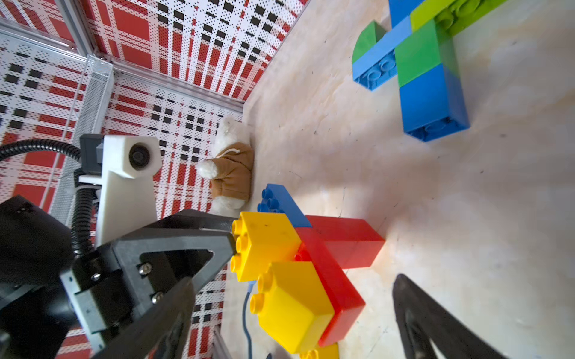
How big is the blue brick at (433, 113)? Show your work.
Physical span ≈ 4.8 cm
Edge pixels: (424, 73), (439, 137)
Apparent span = √((439 − 424)² + (137 − 73)²) = 66 px
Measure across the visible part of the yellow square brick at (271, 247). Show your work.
Physical span ≈ 4.1 cm
Edge pixels: (236, 246), (298, 249)
Apparent span = √((298 − 236)² + (249 − 246)²) = 62 px
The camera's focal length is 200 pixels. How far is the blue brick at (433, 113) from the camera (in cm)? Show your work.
Depth = focal length × physical span ÷ apparent span = 200 × 4.8 ÷ 66 = 14.5 cm
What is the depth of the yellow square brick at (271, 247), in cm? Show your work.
Depth = focal length × physical span ÷ apparent span = 200 × 4.1 ÷ 62 = 13.2 cm
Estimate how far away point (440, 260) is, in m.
0.150
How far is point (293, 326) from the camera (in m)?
0.100
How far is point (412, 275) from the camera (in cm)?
16.5
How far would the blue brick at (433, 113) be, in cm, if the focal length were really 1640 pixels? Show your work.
Depth = focal length × physical span ÷ apparent span = 1640 × 4.8 ÷ 66 = 119.3 cm
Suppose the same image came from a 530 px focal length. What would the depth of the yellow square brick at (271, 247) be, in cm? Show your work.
Depth = focal length × physical span ÷ apparent span = 530 × 4.1 ÷ 62 = 35.0 cm
